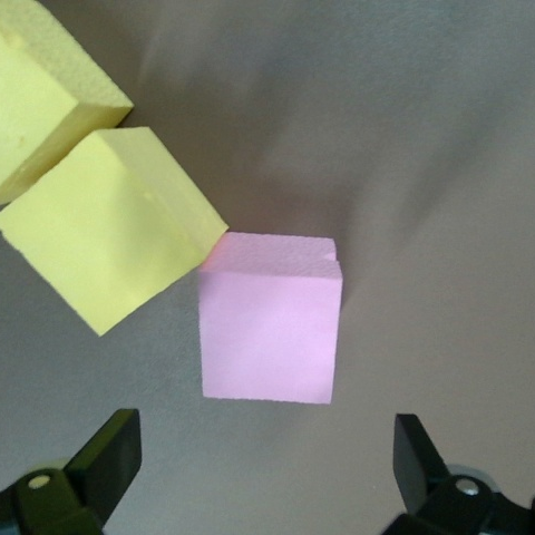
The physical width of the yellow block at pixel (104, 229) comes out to 8 centimetres.
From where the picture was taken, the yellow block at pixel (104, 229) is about 17 centimetres away.
